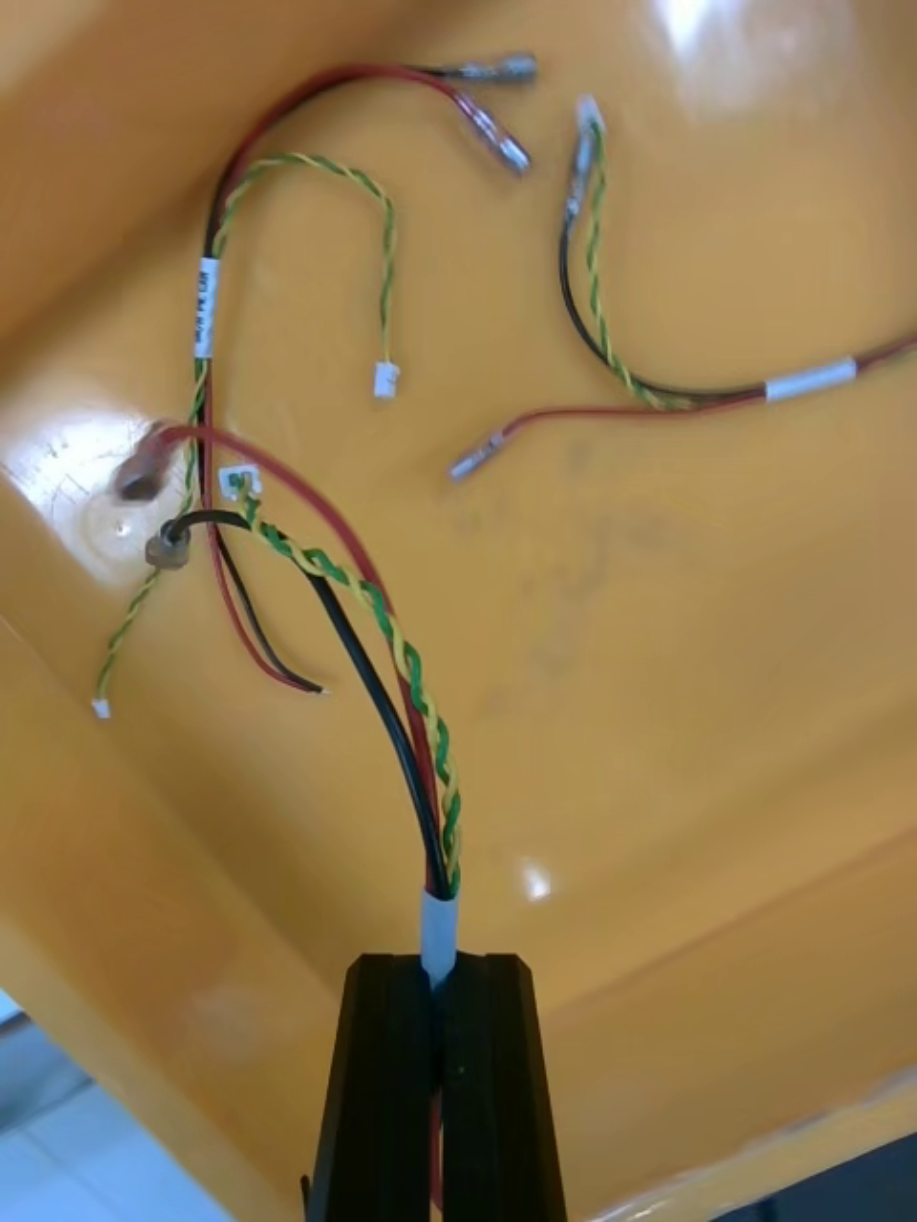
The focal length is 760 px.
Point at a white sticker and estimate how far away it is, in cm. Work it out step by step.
Position in the image: (841, 371)
Edges: (767, 393), (857, 366)
Size in the image = sqrt((857 - 767)**2 + (393 - 366)**2) = 94 px
Real size ~ 2.3 cm
Distance = focal length * real size / size in the image = 760 * 2.3 / 94 = 18.6 cm
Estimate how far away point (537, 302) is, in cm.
19.1
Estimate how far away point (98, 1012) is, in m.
0.180
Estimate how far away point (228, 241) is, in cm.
18.9
